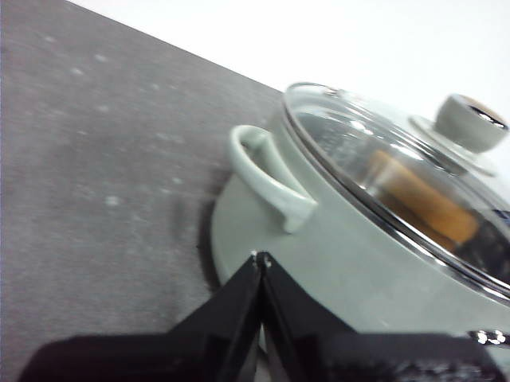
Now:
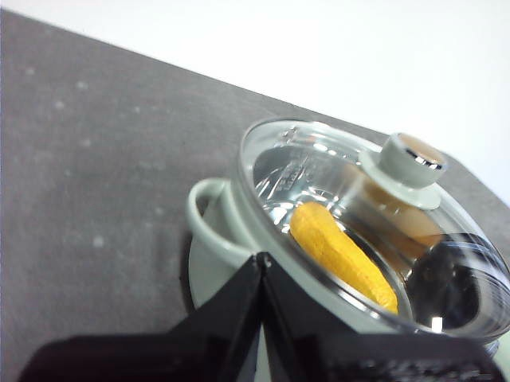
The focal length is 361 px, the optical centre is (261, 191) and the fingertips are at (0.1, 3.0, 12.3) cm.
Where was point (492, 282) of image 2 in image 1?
out of view
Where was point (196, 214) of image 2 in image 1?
[241, 152]
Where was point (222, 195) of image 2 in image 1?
[263, 144]
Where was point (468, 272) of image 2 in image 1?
out of view
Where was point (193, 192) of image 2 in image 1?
[234, 134]
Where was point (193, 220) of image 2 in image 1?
[239, 156]
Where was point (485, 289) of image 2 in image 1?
out of view
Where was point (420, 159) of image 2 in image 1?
[484, 116]
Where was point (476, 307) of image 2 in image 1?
out of view
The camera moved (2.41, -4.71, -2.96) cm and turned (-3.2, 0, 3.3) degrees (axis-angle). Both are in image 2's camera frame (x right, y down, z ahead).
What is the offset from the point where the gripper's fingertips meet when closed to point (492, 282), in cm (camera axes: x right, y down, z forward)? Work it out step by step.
In image 1: out of view, so can't triangulate
Depth ≈ 29.1 cm
Right of the camera = (x − centre x) × depth / focal length = (492 − 261) × 29.1 / 361 = 18.6 cm
Down from the camera = (y − centre y) × depth / focal length = (282 − 191) × 29.1 / 361 = 7.3 cm
From the fingertips = (right, down, depth) − fingertips = (18.6, 7.3, 29.1) − (0.1, 3.0, 12.3) = (18.5, 4.3, 16.8) cm
Between the fingers? no
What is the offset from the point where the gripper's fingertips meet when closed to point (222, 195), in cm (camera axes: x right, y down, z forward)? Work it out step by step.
In image 1: (263, 144)
Lens distortion: small
Corrected for the turn = (263, 144) rotated by (3.2, 0, -3.3) degrees = (260, 123)
Disparity in y = 123 − 195 = -72 px
Pixels from centre = 123 − 191 = -68 px
Depth = (focal length × move down − pixels from centre × move ahead) / disparity = (361 × (-4.71) − (-68) × (-2.96)) / (-72) = (-1700.31 − 201.28) / (-72) = -1901.59 / (-72) = 26.4 cm
Right of the camera = (x − centre x) × depth / focal length = (222 − 261) × 26.4 / 361 = -2.9 cm
Down from the camera = (y − centre y) × depth / focal length = (195 − 191) × 26.4 / 361 = 0.3 cm
From the fingertips = (right, down, depth) − fingertips = (-2.9, 0.3, 26.4) − (0.1, 3.0, 12.3) = (-3.0, -2.7, 14.1) cm
Between the fingers? no
